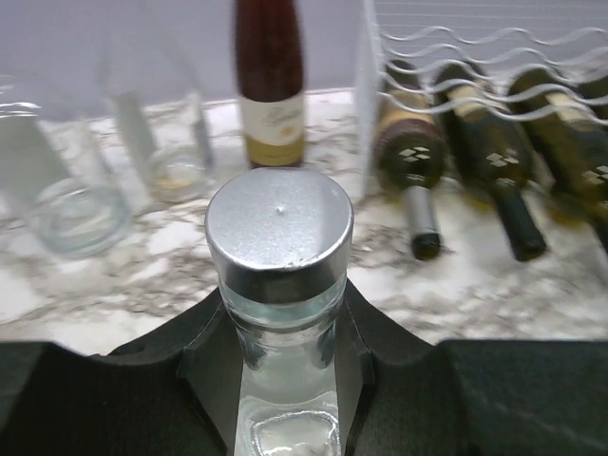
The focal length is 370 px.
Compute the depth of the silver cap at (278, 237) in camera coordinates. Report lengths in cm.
7.8 cm.
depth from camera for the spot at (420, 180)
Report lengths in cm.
36.2 cm.
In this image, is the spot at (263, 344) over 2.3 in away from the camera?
Yep.
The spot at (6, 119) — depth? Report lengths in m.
0.277 m.
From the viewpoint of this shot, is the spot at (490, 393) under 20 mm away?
Nope.
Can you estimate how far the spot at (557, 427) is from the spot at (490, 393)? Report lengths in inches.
0.2 in.
